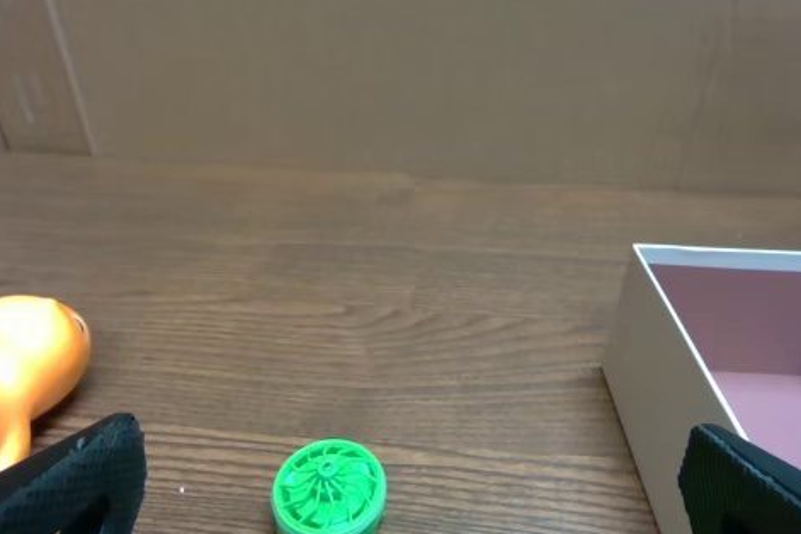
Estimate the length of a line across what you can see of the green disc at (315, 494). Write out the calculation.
Actual span ~ 4.9 cm
Edge pixels: (272, 494), (385, 494)
Span in the image = 385 - 272 = 113 px
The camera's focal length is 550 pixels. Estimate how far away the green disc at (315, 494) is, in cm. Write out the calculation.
Distance = focal length * actual span / span in the image = 550 * 4.9 / 113 = 23.8 cm
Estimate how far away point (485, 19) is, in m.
0.52
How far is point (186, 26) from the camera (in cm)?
54.6
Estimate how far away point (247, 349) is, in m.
0.36
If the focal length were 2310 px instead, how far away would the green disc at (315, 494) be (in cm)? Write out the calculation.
Distance = focal length * actual span / span in the image = 2310 * 4.9 / 113 = 100.2 cm
